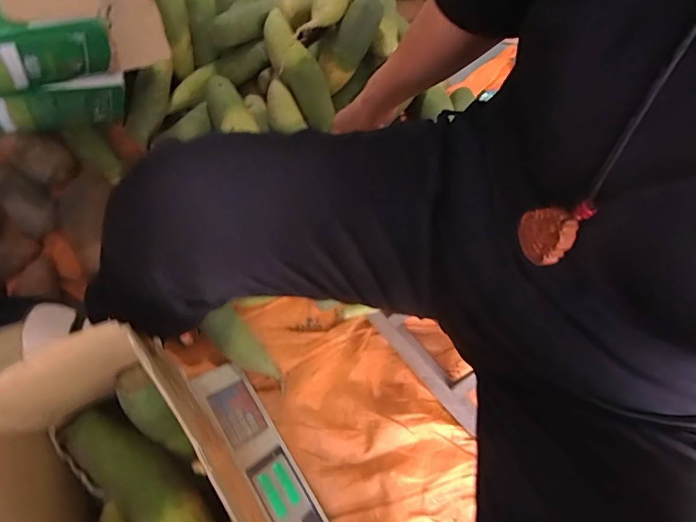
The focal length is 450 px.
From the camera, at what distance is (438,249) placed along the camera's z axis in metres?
0.403

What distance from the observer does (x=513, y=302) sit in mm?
369

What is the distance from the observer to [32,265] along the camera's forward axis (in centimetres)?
62.5

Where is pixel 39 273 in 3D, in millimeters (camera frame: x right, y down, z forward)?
(-449, 19, 623)

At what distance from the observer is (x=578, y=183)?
0.263 metres

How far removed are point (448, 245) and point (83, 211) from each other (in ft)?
1.754

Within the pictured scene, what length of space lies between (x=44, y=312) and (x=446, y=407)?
580 mm

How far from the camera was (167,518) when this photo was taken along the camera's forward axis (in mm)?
404

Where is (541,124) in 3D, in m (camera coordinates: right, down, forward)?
(0.118, -0.084, 0.286)

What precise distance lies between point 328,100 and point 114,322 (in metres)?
0.556

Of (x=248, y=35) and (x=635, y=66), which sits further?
(x=248, y=35)

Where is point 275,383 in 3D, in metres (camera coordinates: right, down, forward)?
(-0.109, 0.181, 0.666)

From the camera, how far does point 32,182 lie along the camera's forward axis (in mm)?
636

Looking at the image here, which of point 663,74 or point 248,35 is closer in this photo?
point 663,74

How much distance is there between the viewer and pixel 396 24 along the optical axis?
840 mm

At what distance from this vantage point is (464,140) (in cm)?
38.1

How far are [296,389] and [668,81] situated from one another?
577 millimetres

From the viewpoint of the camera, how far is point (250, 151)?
1.089 ft

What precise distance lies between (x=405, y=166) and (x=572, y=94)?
0.553ft

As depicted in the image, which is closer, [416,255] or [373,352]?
[416,255]

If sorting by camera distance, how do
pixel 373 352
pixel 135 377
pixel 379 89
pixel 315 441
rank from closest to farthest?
pixel 135 377 → pixel 379 89 → pixel 315 441 → pixel 373 352

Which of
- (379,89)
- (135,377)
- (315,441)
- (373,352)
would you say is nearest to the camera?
(135,377)

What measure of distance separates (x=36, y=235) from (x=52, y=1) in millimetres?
459
